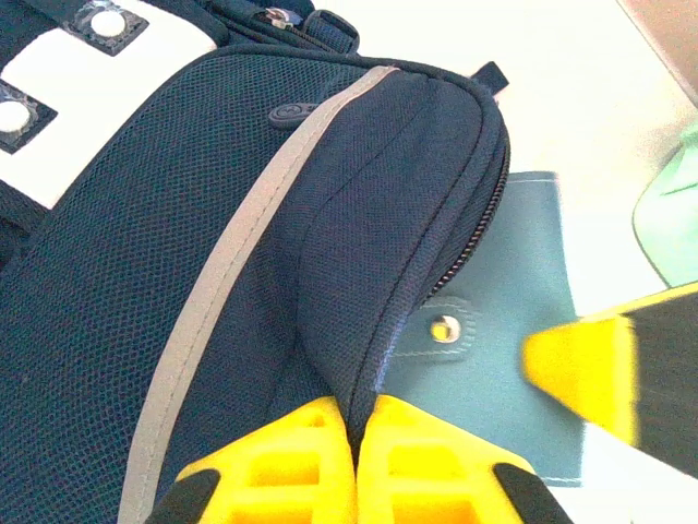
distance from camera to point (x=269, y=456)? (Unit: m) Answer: About 0.070 m.
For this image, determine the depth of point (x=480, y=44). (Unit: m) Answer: 0.362 m, roughly.
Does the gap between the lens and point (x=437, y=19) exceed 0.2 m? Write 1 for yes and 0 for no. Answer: 1
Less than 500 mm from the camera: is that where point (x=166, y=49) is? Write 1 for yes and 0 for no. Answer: 1
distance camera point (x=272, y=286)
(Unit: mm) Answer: Estimated at 111 mm.
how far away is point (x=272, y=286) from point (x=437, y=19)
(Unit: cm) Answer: Looks like 33.5 cm.
